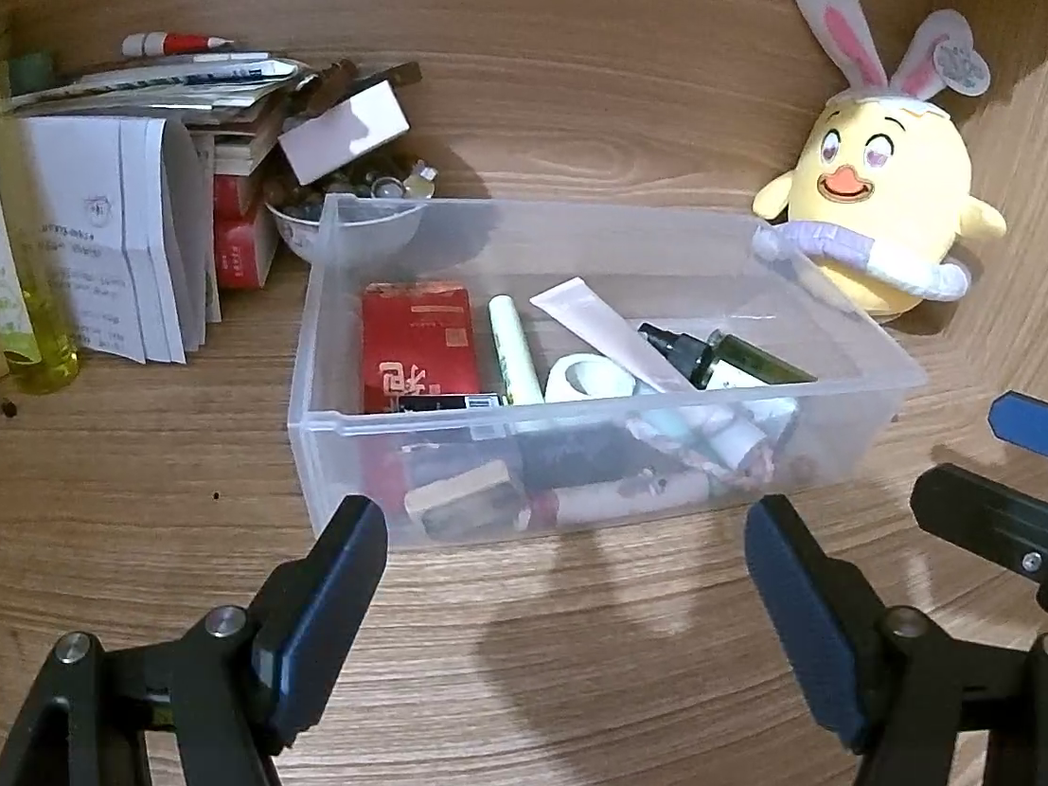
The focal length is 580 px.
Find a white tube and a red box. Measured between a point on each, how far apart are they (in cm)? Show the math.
White tube: pixel (606, 331), depth ≈ 28.8 cm
Red box: pixel (416, 347), depth ≈ 26.9 cm
Offset in the image plane ≈ 9.1 cm
Depth offset = 28.8 - 26.9 = 1.9 cm
Straight-line distance = sqrt(offset in the image plane^2 + depth offset^2) = sqrt(9.1^2 + 1.9^2) = 9.3 cm
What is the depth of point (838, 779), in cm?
14.7
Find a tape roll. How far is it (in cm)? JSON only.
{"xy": [582, 381], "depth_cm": 27.3}
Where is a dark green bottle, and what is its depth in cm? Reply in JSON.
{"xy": [738, 360], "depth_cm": 27.4}
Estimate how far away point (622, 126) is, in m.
0.42
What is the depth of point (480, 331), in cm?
32.0
